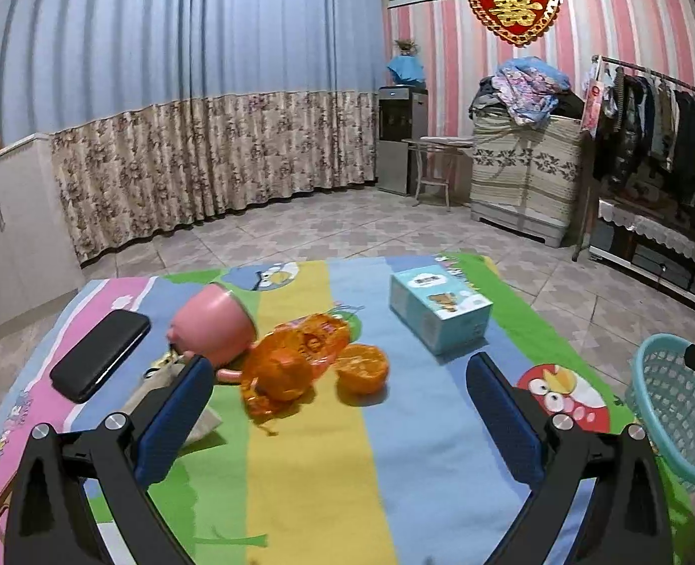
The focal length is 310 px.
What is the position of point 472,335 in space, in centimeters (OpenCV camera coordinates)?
(13.6, 5.9, 31.5)

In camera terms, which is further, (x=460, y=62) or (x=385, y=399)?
(x=460, y=62)

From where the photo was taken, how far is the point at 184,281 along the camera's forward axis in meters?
0.438

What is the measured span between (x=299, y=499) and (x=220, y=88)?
2.414 m

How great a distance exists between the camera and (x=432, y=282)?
0.348 metres

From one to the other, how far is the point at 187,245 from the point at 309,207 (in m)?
1.020

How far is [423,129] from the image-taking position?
2.537 meters

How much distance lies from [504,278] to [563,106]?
4.255ft

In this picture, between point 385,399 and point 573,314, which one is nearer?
point 385,399

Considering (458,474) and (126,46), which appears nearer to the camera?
(458,474)

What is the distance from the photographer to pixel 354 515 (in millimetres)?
167

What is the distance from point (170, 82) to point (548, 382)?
2.383 meters

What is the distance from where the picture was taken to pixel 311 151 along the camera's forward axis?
2531 millimetres

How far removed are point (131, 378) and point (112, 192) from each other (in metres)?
2.007

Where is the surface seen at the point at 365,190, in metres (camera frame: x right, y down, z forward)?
(0.180, -0.885, 2.899)

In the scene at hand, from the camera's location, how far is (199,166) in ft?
6.361

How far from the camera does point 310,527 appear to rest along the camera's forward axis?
0.517 feet

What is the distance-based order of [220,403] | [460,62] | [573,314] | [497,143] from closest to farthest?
[220,403] → [573,314] → [497,143] → [460,62]

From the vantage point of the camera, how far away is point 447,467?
0.642 feet

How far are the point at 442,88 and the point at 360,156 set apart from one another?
1045 mm

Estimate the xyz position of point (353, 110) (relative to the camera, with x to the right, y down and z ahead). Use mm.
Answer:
(68, -1590, 2560)

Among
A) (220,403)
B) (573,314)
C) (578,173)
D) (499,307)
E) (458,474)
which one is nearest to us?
(458,474)

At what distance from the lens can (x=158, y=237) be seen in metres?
1.961
